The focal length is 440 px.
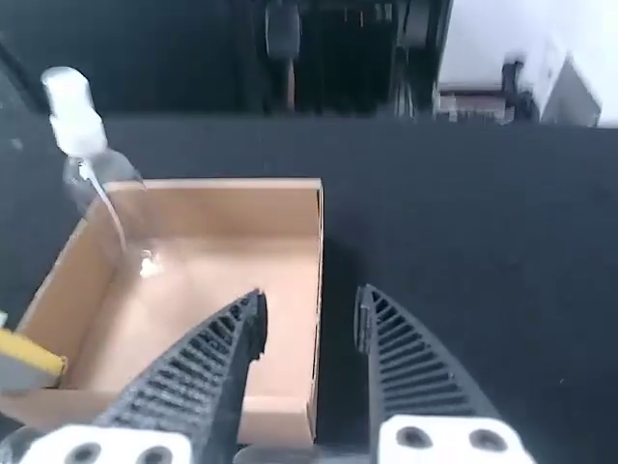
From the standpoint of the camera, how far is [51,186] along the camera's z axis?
0.354 metres

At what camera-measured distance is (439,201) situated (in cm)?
30.2

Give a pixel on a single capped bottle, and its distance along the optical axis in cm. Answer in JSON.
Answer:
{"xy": [82, 145], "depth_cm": 23.0}

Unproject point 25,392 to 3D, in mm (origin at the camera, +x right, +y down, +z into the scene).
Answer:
(-127, 75, 202)

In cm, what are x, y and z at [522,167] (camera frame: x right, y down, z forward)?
(15.6, -4.3, 31.0)

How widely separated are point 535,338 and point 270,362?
146 mm

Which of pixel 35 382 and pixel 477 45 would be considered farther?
pixel 477 45

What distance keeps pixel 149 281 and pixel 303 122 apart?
17.9 cm

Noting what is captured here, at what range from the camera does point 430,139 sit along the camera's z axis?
0.339m

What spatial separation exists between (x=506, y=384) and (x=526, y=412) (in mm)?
15

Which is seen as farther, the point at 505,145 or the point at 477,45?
the point at 477,45

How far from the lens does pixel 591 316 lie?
24.4 centimetres

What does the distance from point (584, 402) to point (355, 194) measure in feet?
0.588

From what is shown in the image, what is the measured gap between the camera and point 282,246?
29.5cm

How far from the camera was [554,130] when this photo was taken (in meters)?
0.326

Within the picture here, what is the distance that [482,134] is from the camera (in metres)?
0.335

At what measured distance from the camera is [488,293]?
0.259 meters

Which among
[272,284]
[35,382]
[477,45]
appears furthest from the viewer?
[477,45]
